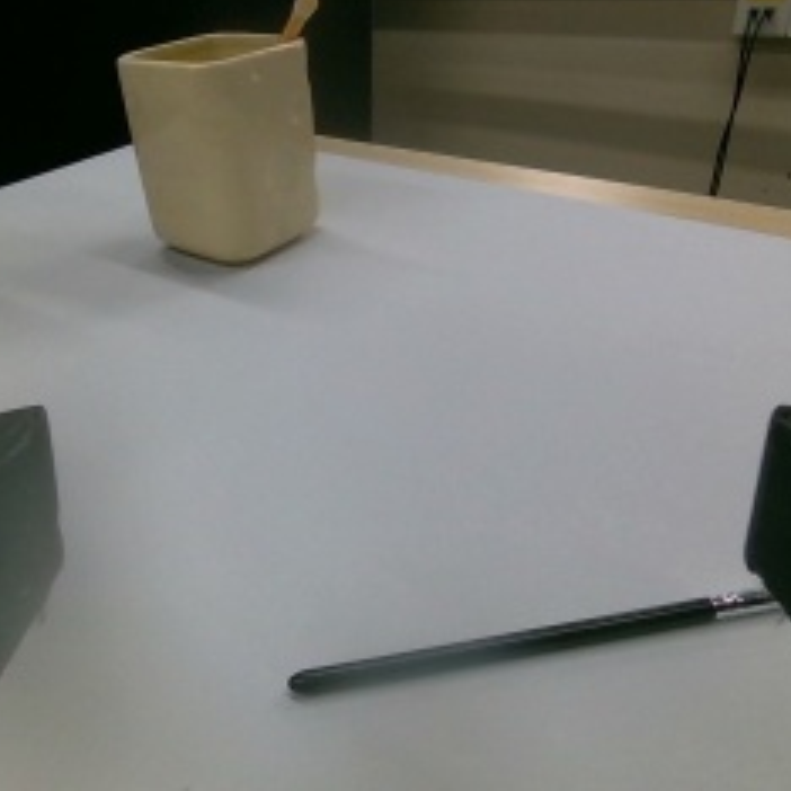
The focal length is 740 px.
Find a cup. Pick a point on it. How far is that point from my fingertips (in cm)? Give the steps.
Where the fingertips would meet: at (394, 426), depth ≈ 11.2 cm
Cup: at (221, 143), depth ≈ 37.6 cm
Ahead = object depth − fingertip depth = 37.6 − 11.2 = 26.4 cm
Right of the fingertips ≈ -6.8 cm
Down from the fingertips ≈ -12.9 cm
Straight-line distance = √(ahead² + right² + down²) = √(26.4² + (-6.8)² + (-12.9)²) = 30.2 cm
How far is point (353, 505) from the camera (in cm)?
24.8
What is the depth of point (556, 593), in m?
0.210
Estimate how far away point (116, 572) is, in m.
0.231
